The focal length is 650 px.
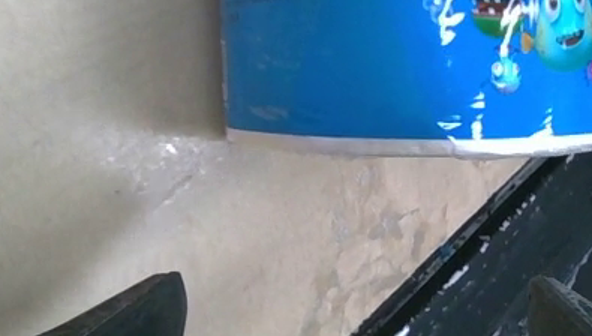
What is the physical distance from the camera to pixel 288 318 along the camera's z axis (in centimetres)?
23.7

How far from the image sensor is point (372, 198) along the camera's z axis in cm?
25.9

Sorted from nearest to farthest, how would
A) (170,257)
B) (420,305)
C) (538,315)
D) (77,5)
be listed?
1. (538,315)
2. (77,5)
3. (170,257)
4. (420,305)

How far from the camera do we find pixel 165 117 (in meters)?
0.200

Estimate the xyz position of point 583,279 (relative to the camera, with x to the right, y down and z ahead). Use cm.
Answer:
(17.2, 6.7, 36.5)

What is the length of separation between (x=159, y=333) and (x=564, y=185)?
278 millimetres

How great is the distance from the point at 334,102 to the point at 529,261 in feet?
0.756

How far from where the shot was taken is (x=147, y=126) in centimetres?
19.7

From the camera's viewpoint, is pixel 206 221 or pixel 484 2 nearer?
pixel 484 2

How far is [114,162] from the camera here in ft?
0.628

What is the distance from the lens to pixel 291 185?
232 mm

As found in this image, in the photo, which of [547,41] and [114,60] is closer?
[547,41]

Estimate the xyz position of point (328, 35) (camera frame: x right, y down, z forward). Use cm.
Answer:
(0.8, -2.9, 14.2)

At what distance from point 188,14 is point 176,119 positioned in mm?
32

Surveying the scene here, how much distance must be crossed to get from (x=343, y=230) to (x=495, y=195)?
10.4cm

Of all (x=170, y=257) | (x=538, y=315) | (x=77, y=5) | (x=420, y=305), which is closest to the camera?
(x=538, y=315)

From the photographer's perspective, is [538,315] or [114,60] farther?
[114,60]

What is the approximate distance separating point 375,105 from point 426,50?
0.016m

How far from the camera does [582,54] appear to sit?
14.1cm

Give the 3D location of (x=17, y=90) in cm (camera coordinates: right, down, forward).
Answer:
(-6.9, -1.9, 17.4)

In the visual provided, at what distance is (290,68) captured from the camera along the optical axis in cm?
14.9

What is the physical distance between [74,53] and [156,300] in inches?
3.23

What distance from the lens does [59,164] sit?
0.598 feet
